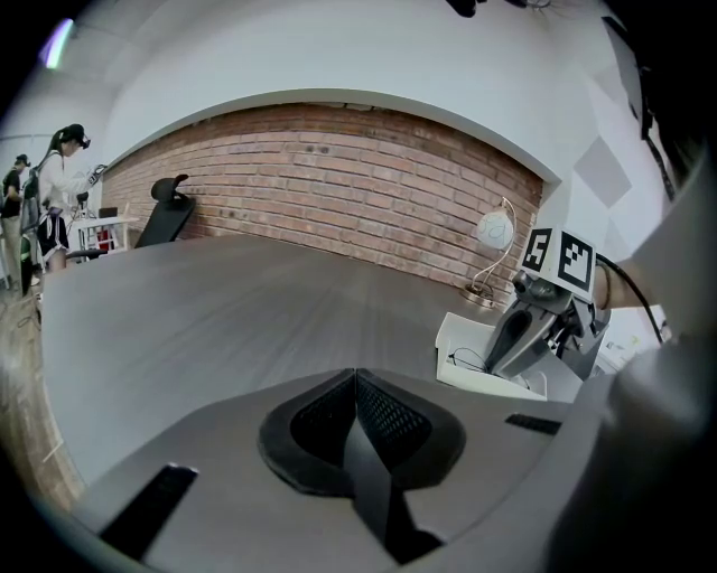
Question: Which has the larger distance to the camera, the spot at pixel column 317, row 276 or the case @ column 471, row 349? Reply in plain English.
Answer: The spot at pixel column 317, row 276, it's more distant.

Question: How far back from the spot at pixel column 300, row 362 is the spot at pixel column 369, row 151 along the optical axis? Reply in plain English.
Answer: The spot at pixel column 369, row 151 is farther by 44.2cm.

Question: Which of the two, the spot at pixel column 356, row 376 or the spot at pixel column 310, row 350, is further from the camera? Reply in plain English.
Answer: The spot at pixel column 310, row 350 is deeper.

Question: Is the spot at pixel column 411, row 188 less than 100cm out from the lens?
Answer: yes

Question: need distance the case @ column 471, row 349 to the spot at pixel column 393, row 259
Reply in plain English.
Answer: ~56.3cm

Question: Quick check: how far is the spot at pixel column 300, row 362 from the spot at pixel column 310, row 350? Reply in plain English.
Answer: My estimate is 2.0cm.

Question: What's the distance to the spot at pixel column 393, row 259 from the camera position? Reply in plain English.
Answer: Estimated at 73.4cm.

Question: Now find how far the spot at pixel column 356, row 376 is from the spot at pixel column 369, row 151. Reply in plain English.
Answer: Around 81.0cm, point to point.

